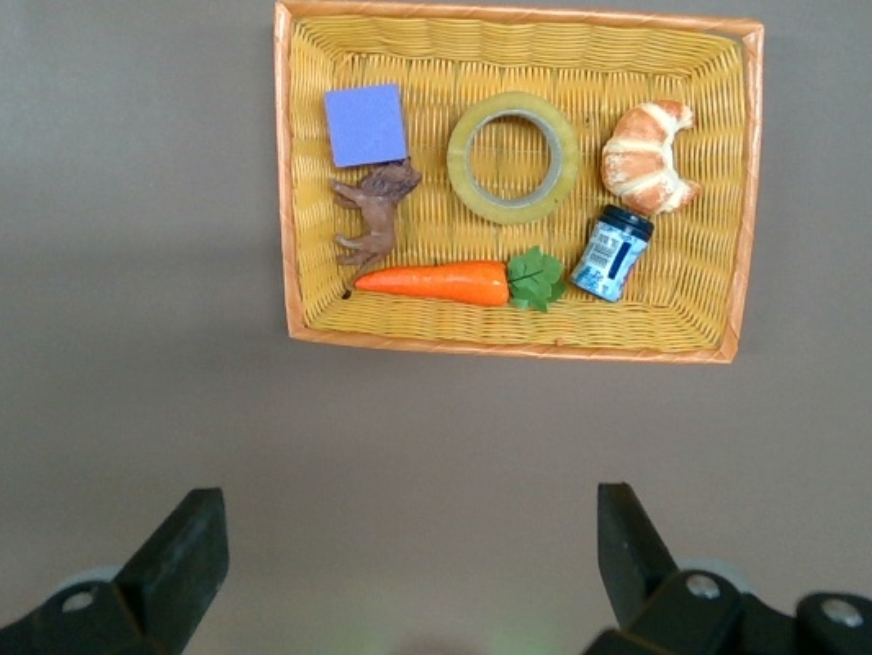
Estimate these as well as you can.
Planning a pinch grasp on the tape: how wide is it (cm)?
Answer:
~11.0 centimeters
I'd like to know the width of the yellow tray. [cm]
Answer:
~39.6 centimeters
Hey, how wide's the purple cube (cm)?
Answer:
~5.8 centimeters
How far off is the purple cube from whoever took this picture (cm)?
Answer:
~51.5 centimeters
